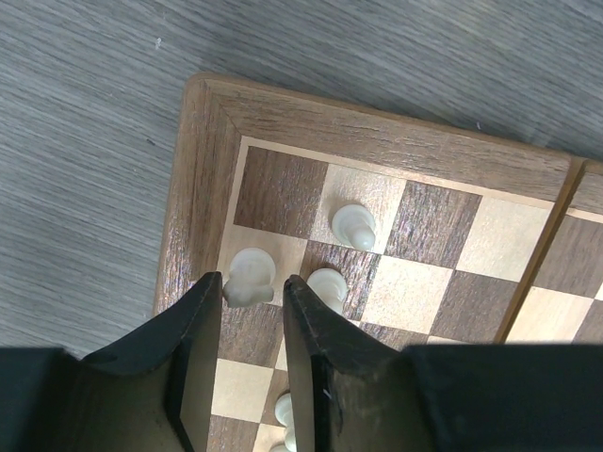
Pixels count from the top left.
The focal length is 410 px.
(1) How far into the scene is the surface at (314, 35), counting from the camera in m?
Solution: Approx. 0.163 meters
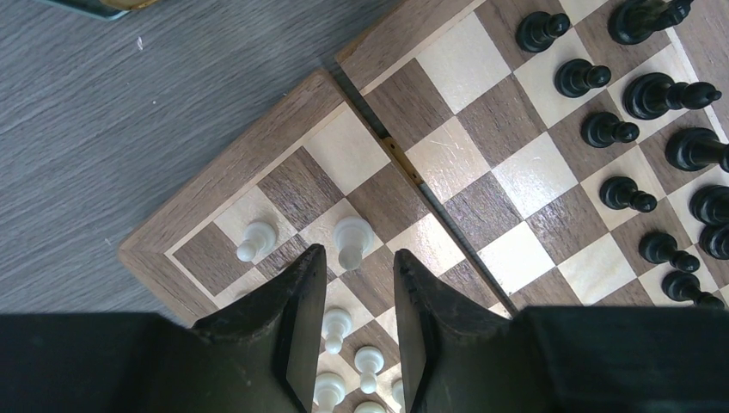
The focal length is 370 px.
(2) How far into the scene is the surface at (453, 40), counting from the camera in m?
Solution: Approx. 0.156 meters
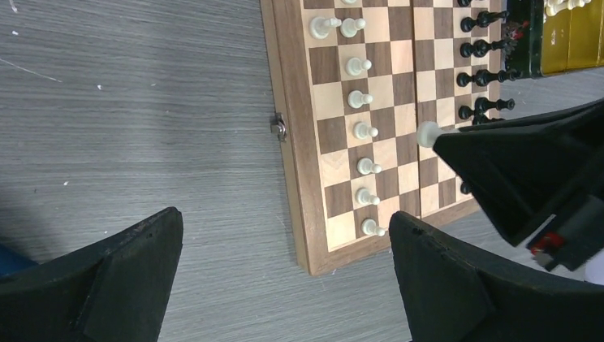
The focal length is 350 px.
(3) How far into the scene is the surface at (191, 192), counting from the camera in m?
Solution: Approx. 0.289 meters
